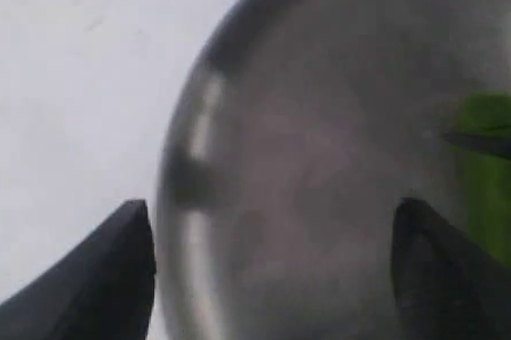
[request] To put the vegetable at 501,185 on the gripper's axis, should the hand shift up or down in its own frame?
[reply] down
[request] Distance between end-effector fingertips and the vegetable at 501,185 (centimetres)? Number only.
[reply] 10.1
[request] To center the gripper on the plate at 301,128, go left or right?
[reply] right
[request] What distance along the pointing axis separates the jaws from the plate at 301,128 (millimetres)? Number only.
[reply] 87
